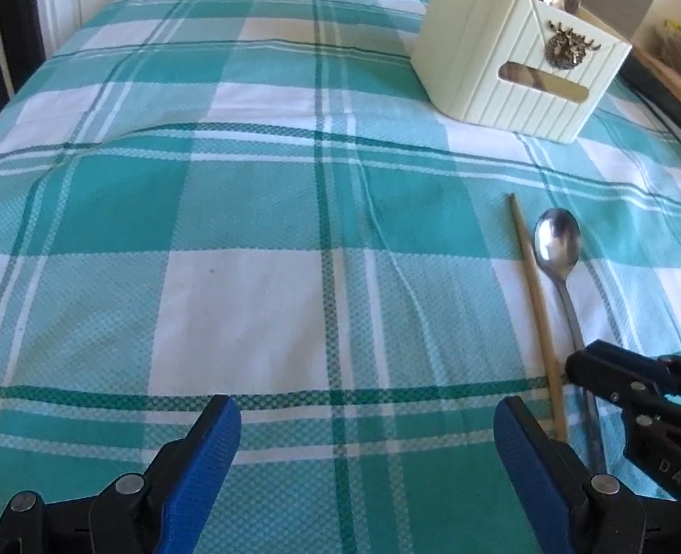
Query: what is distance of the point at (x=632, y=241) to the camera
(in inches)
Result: 10.5
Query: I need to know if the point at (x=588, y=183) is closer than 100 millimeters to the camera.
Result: No
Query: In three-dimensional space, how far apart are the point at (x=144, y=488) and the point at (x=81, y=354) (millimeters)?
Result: 110
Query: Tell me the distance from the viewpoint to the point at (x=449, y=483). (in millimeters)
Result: 146
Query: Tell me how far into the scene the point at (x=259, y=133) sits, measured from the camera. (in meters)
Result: 0.252
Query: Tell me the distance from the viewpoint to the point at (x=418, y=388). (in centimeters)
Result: 17.0
